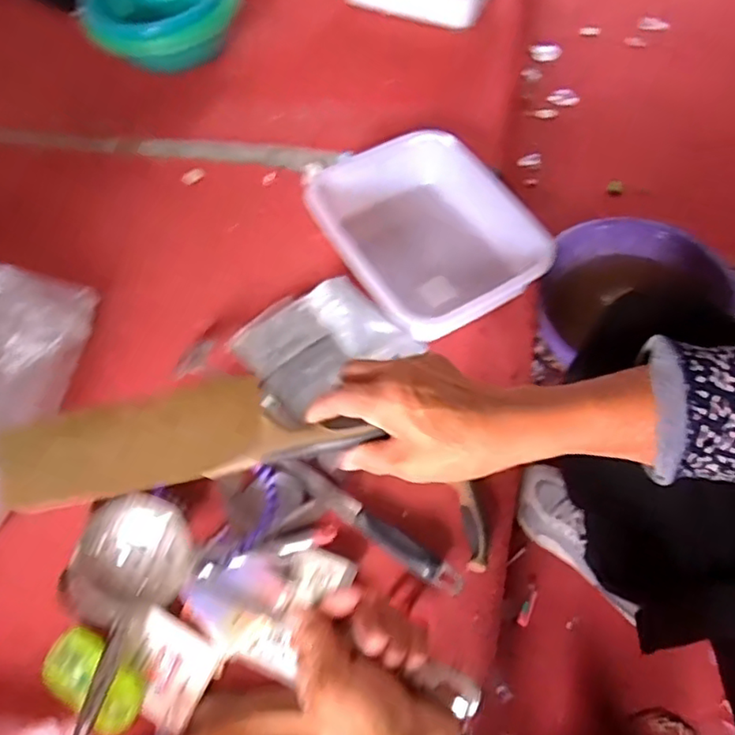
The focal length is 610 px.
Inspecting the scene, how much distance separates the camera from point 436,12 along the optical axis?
1.028m

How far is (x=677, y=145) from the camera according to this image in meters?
1.230

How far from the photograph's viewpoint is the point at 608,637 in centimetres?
69.6

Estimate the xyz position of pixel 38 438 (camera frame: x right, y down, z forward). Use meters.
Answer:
(-0.192, 0.042, 0.392)

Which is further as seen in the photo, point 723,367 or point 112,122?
point 112,122

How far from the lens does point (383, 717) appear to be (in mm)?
303

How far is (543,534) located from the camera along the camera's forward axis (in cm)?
73.0

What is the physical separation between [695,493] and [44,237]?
0.864m

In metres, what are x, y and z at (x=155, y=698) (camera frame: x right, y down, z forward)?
(-0.179, 0.288, 0.567)

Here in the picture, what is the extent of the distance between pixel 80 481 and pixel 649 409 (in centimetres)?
33.9

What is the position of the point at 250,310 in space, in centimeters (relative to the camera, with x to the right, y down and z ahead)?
(-14.5, -7.5, 81.4)

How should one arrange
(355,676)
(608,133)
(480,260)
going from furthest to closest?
(608,133)
(480,260)
(355,676)

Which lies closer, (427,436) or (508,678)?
(427,436)

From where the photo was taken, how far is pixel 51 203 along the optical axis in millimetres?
905

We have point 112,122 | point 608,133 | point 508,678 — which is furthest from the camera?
point 608,133

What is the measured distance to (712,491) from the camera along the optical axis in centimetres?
36.1

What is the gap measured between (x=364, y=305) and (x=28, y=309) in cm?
38.0

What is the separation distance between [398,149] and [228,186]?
0.849 feet

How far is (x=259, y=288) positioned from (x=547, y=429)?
555 millimetres

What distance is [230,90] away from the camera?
0.991 m

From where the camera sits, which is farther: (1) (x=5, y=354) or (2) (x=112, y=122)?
(2) (x=112, y=122)

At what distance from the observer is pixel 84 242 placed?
883 mm

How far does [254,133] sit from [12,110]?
1.419ft
